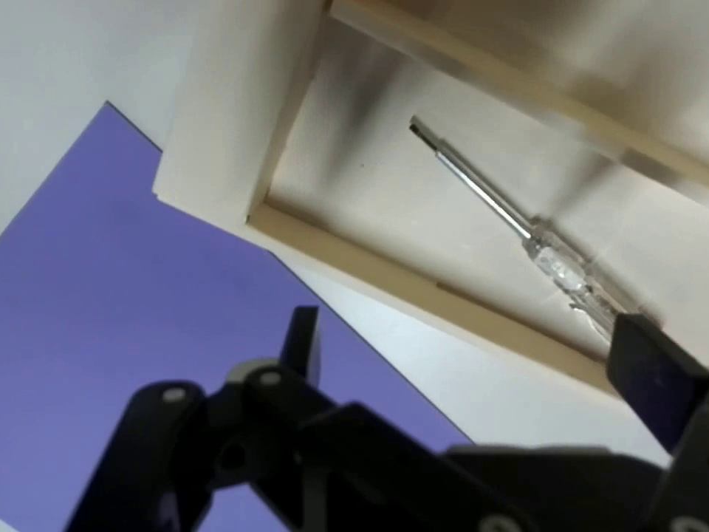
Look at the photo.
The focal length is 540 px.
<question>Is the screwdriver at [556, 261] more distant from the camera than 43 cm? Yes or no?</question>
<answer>no</answer>
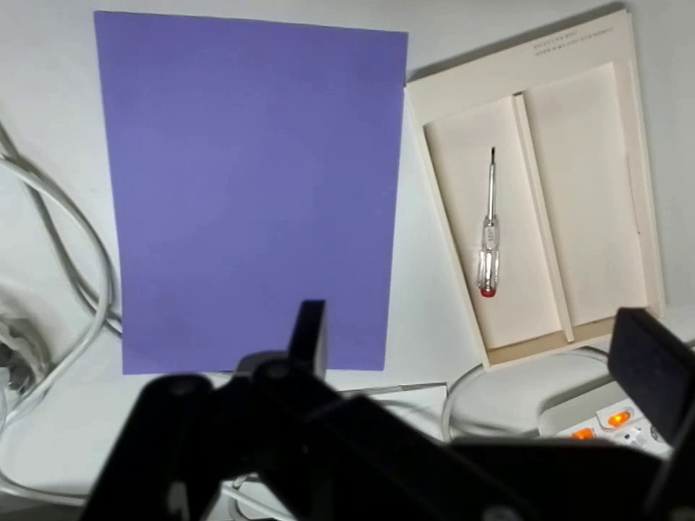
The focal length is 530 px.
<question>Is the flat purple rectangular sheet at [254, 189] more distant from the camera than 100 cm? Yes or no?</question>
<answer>no</answer>
